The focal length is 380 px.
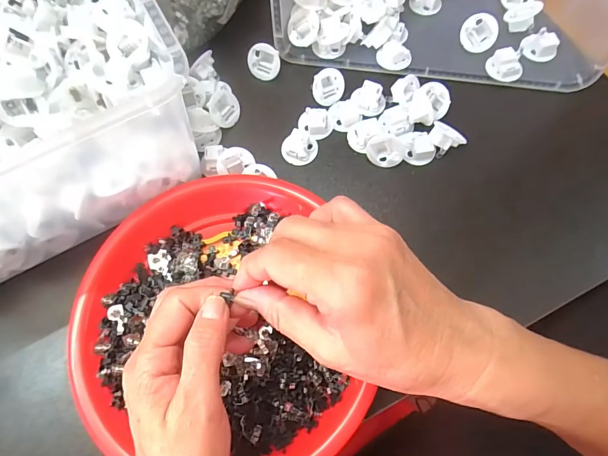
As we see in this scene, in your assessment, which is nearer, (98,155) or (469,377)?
(469,377)

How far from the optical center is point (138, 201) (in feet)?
1.025

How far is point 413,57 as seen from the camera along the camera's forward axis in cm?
38.1

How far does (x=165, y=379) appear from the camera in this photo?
19.5cm

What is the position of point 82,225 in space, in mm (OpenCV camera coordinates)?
(-184, -2, 314)

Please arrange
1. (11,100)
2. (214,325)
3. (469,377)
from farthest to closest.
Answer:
(11,100)
(214,325)
(469,377)

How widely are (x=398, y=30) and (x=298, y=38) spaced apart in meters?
0.101

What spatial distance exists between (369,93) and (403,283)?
23.7 centimetres

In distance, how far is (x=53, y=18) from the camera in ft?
0.942

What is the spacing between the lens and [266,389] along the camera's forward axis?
0.902 feet

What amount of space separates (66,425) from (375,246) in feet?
0.935

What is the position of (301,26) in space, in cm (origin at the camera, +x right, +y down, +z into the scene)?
(-0.2, -19.3, 36.2)

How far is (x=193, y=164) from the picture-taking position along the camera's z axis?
1.051 ft

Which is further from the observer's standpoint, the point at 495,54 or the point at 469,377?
the point at 495,54

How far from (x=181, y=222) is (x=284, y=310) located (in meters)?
0.164

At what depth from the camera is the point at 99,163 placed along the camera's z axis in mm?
284

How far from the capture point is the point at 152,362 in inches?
7.73

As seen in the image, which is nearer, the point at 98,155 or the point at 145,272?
the point at 98,155

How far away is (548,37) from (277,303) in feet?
1.204

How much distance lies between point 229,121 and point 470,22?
0.250 meters

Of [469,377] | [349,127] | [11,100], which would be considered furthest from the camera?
[349,127]

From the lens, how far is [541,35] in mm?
359

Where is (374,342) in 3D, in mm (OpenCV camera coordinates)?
(31, 51, 168)
